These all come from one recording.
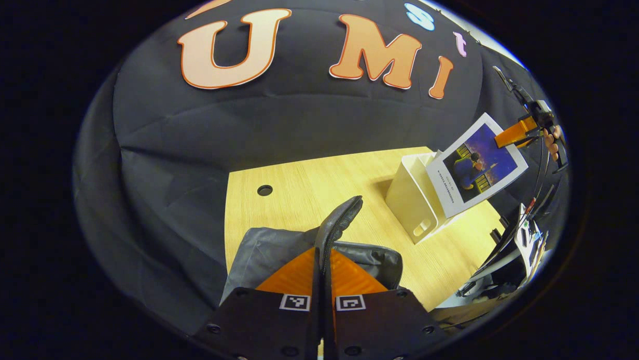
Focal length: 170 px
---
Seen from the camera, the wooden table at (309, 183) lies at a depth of six hundred thirty-one millimetres.
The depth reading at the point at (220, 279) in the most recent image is six hundred twenty-seven millimetres.
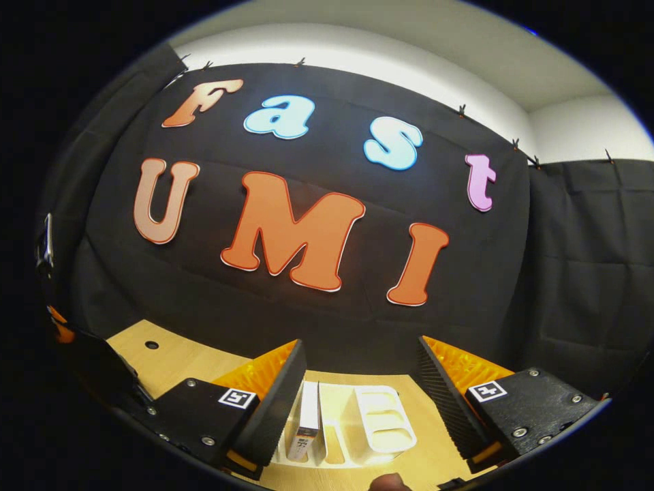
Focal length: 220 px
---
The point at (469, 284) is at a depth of six hundred seventy-seven millimetres.
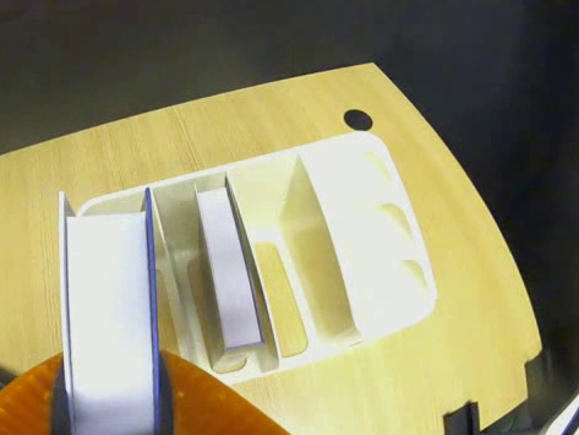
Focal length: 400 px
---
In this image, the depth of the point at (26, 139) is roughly five hundred sixty-nine millimetres.
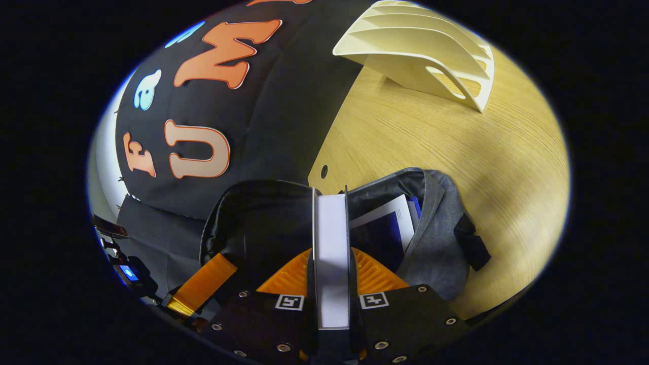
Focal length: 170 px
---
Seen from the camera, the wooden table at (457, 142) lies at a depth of one hundred seventy-eight millimetres.
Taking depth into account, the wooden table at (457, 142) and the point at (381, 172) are one hundred eighty-six millimetres apart.
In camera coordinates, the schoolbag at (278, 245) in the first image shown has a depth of three hundred eighty-one millimetres.
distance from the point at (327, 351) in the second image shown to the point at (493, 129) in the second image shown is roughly one thousand three hundred three millimetres
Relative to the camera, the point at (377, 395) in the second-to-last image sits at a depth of four hundred eighty-four millimetres.
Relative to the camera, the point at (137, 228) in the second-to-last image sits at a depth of one hundred thirty-three millimetres.
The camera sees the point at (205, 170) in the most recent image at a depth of five hundred seventy-four millimetres.
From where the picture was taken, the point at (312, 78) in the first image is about four hundred thirty-eight millimetres away.
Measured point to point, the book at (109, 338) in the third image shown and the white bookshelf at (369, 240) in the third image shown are three hundred thirty-two millimetres apart.
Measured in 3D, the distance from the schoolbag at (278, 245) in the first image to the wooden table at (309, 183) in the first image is three hundred eleven millimetres.
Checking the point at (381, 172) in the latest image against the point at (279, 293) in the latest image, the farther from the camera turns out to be the point at (381, 172) in the latest image.
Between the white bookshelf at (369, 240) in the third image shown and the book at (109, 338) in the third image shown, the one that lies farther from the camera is the white bookshelf.
